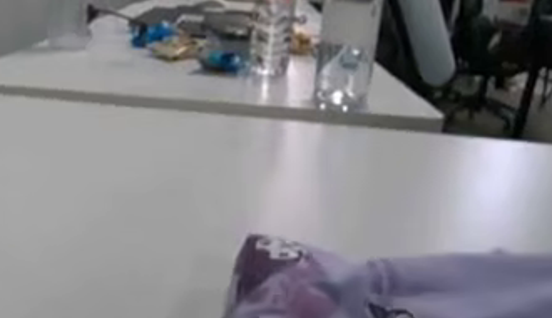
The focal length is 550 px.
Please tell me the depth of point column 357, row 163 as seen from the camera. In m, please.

0.482 m

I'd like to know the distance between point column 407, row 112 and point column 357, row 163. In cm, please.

20.7 cm

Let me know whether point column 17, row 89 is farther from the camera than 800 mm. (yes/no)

no

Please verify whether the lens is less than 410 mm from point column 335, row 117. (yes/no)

no

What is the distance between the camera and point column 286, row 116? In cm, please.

63.8 cm

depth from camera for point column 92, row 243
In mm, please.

304 mm

